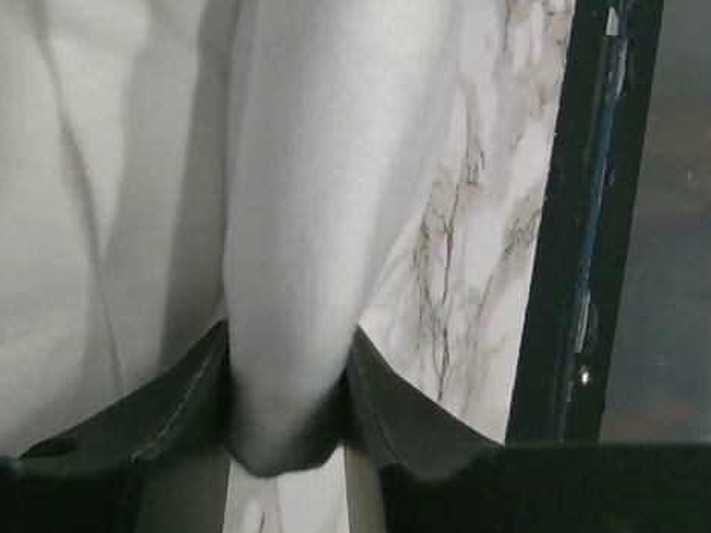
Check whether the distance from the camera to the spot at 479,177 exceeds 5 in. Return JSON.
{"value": true}
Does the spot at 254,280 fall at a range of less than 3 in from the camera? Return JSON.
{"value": false}
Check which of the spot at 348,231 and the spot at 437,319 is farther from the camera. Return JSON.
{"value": "spot at 437,319"}
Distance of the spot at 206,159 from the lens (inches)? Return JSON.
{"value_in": 6.0}
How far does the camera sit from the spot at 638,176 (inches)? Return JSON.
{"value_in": 15.9}
